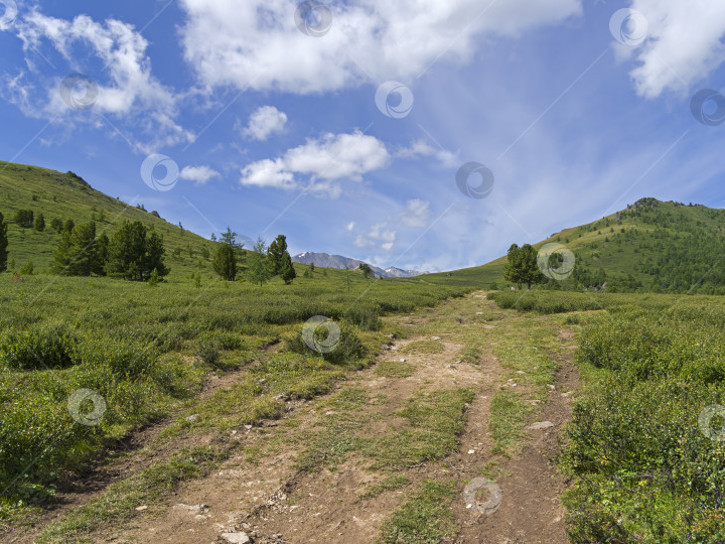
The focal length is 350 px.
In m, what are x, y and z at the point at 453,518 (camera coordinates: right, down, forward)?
(1.33, 3.56, 4.92)

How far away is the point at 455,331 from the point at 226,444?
1589 centimetres

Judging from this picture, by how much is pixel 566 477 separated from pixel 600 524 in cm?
146

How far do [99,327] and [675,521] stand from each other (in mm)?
17810

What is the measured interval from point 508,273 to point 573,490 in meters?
59.1

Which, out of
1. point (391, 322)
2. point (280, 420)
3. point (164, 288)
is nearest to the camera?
point (280, 420)

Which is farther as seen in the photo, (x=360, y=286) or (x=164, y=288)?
(x=360, y=286)

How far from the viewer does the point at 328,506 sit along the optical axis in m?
5.33

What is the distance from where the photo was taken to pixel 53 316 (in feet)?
51.0

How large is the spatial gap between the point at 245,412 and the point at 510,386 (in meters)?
7.77

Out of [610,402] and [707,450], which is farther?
[610,402]

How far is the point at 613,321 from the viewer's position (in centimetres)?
1490

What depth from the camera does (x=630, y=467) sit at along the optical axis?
4950 millimetres

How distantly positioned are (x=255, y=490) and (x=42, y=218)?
104461 mm

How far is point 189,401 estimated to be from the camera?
9.23m

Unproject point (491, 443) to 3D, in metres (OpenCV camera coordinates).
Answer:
(2.75, 3.64, 7.16)

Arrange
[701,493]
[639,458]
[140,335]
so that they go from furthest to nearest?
[140,335] → [639,458] → [701,493]

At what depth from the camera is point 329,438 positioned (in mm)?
7414

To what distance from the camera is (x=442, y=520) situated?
4855 mm

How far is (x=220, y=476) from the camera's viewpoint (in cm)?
620

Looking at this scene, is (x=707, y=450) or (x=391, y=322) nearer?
(x=707, y=450)

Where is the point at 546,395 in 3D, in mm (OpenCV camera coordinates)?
(5235, 3519, 9542)

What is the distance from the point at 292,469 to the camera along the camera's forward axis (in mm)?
6308
